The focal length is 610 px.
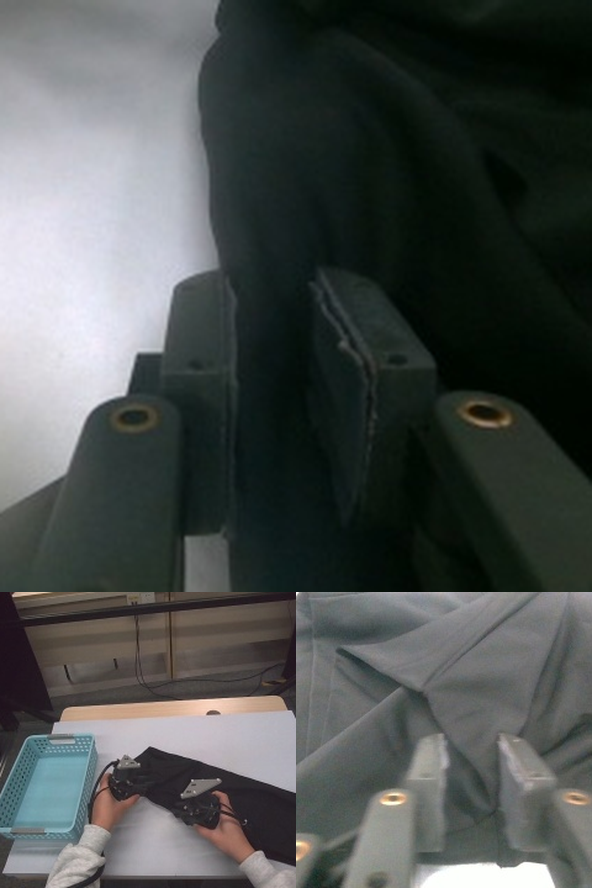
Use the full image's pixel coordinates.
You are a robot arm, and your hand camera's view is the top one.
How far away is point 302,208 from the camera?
11.9cm

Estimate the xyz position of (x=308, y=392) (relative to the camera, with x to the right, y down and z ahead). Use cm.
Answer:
(0.2, 1.5, 9.3)

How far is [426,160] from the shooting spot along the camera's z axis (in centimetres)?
12.8

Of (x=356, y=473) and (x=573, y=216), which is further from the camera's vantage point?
(x=573, y=216)

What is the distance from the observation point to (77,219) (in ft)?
0.443

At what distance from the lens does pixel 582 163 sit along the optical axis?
0.146 m

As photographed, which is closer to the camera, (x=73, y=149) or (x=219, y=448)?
(x=219, y=448)

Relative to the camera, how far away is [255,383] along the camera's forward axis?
0.311 ft

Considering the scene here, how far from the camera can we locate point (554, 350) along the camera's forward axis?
10.4cm

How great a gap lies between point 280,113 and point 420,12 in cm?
6.1

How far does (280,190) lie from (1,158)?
0.075m

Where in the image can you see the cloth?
(520,160)

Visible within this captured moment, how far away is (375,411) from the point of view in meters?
0.073

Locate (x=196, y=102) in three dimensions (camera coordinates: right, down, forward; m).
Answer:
(-0.025, -0.049, 0.151)

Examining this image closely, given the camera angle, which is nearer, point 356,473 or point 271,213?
point 356,473

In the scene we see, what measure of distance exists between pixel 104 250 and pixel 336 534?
0.264 ft

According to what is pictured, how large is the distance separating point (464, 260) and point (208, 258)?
0.047 metres

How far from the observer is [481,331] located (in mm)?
107
